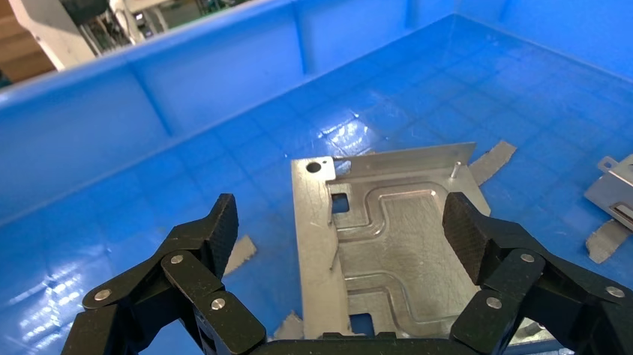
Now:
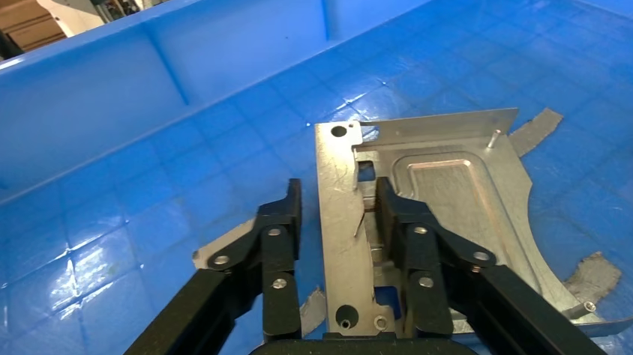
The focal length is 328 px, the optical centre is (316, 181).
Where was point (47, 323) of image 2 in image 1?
[24, 353]
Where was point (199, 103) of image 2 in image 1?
[182, 135]
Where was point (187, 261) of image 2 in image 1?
hidden
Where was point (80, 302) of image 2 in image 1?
[58, 331]
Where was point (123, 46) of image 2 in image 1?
[109, 83]
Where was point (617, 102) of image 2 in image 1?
[562, 136]
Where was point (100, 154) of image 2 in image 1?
[82, 184]
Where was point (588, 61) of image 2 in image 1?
[538, 98]
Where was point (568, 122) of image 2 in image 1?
[521, 153]
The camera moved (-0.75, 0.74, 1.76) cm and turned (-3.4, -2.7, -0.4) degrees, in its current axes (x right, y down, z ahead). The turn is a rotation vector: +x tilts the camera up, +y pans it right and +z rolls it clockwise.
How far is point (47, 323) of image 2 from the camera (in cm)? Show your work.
In image 1: (24, 353)
Lens distortion: small
Without the rotation = (24, 353) rotated by (3.4, 2.7, 0.4) degrees = (57, 321)
Disparity in x = 57 - 47 = 10 px
Pixels from centre = 57 - 316 = -259 px
Depth = (focal length * move right - pixels from centre * move ahead) / disparity = (328 * (-0.75) - (-259) * 1.76) / 10 = (-246 - (-455.84)) / 10 = 209.84 / 10 = 21.0 cm
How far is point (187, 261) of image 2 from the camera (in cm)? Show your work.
In image 1: hidden, so can't triangulate
Depth by eye: about 22.3 cm
